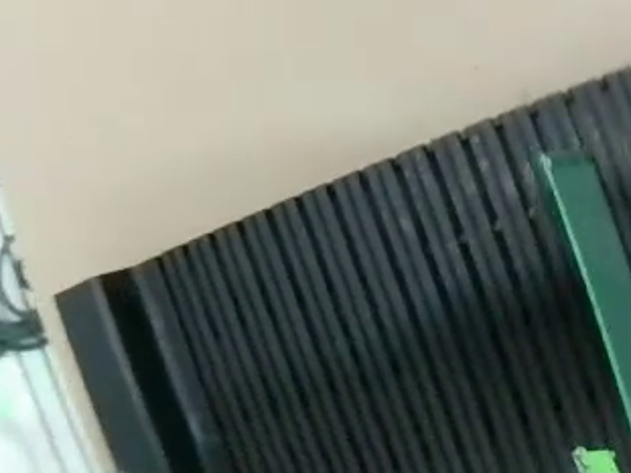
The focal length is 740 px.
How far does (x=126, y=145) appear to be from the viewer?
0.385 m

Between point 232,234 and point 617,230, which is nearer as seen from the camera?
point 617,230

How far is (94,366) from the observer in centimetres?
34.3

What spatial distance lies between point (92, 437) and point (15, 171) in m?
0.161

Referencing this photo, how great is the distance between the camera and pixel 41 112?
404 millimetres

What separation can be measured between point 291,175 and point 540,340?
0.464 feet

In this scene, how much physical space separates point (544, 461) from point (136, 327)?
202 millimetres

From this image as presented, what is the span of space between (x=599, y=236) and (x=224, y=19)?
0.216 meters

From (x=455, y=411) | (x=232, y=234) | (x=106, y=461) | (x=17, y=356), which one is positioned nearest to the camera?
(x=455, y=411)

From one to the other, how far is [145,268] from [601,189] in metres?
0.217

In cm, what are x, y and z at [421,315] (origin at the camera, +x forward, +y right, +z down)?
(31.8, 4.6, 3.5)

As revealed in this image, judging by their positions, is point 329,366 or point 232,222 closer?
point 329,366

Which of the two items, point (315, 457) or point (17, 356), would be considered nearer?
point (315, 457)

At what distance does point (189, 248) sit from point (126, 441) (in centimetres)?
9.8

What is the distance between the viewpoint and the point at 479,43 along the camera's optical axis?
0.323 meters

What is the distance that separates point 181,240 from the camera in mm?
377

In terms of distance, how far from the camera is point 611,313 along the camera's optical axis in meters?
0.236

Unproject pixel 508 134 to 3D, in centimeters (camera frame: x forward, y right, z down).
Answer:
(30.2, 8.1, -4.4)

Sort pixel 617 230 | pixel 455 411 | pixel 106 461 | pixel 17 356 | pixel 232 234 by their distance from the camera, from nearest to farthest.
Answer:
pixel 617 230 < pixel 455 411 < pixel 232 234 < pixel 106 461 < pixel 17 356

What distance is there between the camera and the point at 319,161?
35.1 cm

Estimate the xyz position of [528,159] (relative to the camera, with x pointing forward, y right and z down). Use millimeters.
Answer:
(300, 89, -33)

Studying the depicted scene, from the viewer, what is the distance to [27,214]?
1.347 ft

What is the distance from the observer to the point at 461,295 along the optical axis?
12.33 inches
